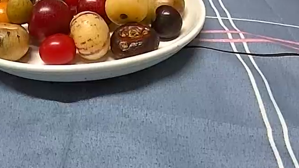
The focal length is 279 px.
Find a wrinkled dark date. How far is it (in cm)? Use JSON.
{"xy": [134, 39], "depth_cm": 22.2}
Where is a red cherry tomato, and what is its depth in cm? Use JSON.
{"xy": [58, 48], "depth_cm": 21.8}
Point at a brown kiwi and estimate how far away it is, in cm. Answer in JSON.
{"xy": [5, 41], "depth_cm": 20.9}
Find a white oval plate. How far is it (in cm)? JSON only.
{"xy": [182, 41], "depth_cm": 20.9}
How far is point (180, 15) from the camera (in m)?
0.269
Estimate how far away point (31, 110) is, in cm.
20.5
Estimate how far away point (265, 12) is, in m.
0.303
